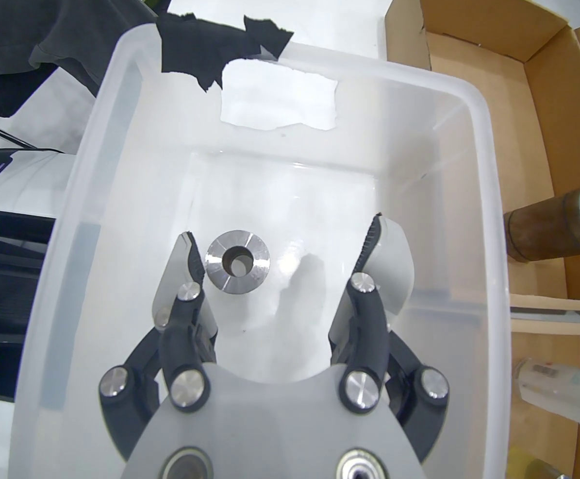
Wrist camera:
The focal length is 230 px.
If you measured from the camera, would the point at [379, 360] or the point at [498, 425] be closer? the point at [379, 360]
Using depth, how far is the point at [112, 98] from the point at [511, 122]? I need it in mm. 376 millimeters
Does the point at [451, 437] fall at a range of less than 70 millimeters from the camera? no
